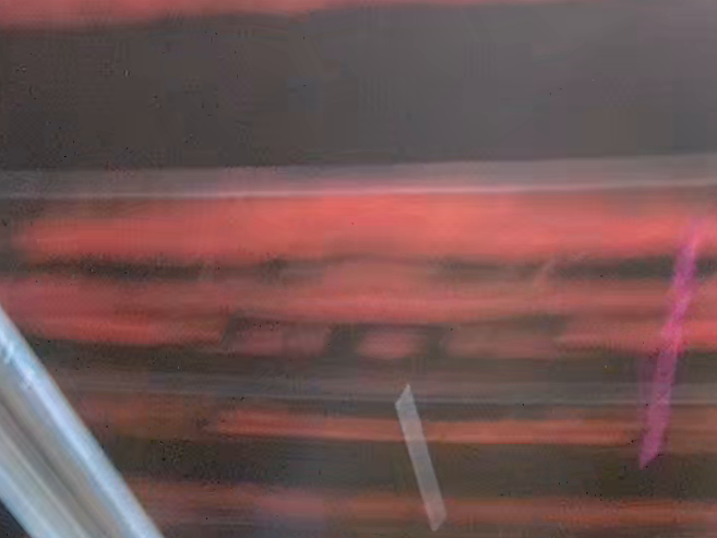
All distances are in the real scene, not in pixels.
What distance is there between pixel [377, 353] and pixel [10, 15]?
18.9 centimeters
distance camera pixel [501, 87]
28.6 centimeters
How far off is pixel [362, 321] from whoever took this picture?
36.5 centimeters
